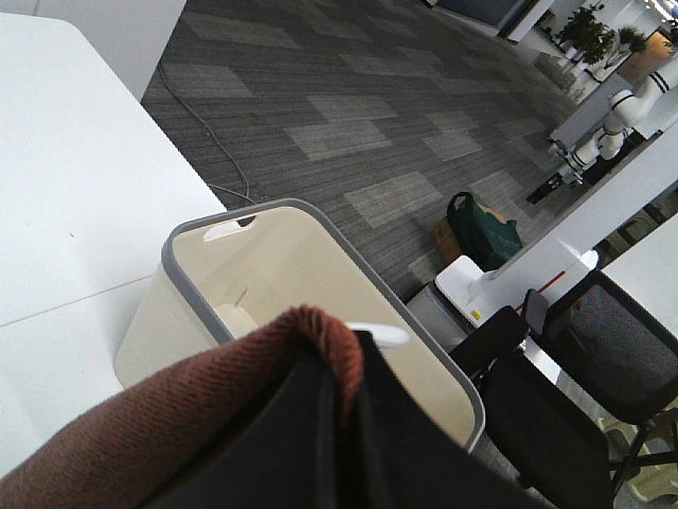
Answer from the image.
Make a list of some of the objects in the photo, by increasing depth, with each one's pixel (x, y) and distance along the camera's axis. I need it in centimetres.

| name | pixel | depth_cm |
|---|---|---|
| beige storage bin | [221, 278] | 69.4 |
| black office chair | [595, 332] | 159.7 |
| dark green bag | [489, 242] | 254.0 |
| green potted plant | [628, 39] | 633.8 |
| green potted plant | [590, 38] | 667.6 |

